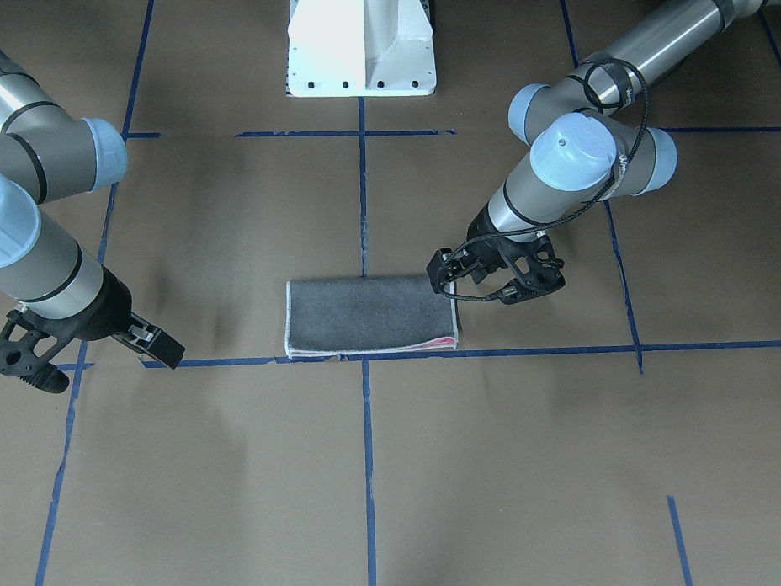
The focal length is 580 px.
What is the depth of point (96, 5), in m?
1.086
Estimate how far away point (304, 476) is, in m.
0.765
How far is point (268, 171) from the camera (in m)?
0.960
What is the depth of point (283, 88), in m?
1.025
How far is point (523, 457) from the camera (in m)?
0.786
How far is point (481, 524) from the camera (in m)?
0.749
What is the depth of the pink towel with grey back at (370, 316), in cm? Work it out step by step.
Endpoints: (284, 319), (455, 312)
True span: about 25.0 cm
Span in pixels = sqrt((455 - 284)^2 + (319 - 312)^2) = 171 px
Depth = focal length * true span / span in pixels = 580 * 25.0 / 171 = 84.8 cm
